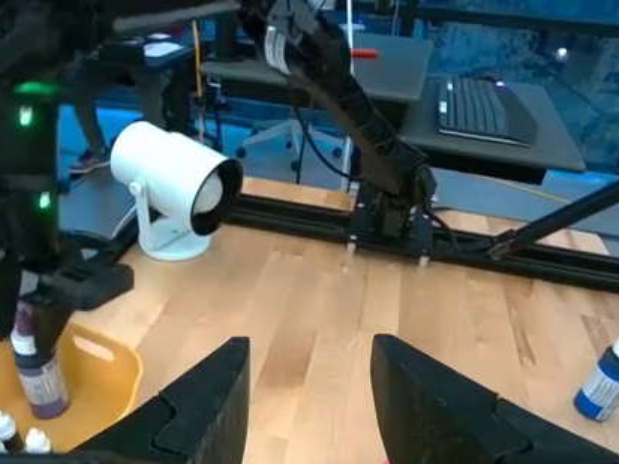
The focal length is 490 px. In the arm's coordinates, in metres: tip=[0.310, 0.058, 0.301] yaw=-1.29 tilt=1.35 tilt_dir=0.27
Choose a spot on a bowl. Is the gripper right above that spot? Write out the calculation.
Bowl: pixel (95, 373)
Spot straight below the gripper: below the image
Offset right in the image: about -0.163 m
Offset up in the image: about 0.260 m
Image right, in the arm's axes = (cos(yaw), sin(yaw)) = (cos(-1.29), sin(-1.29)) = (0.277, -0.961)
Image up, in the arm's axes = (-sin(yaw), cos(yaw)) = (0.961, 0.277)
Move = offset right * image right + offset up * image up = -0.163 * (0.277, -0.961) + 0.260 * (0.961, 0.277) = (0.205, 0.229) m
Goal = tip + move = (0.310, 0.058) + (0.205, 0.229) = (0.515, 0.287) m
Distance to move = sqrt(0.205^2 + 0.229^2) = 0.307 m
Lined up (within 0.02 m)? 0.307 >= 0.02, so no
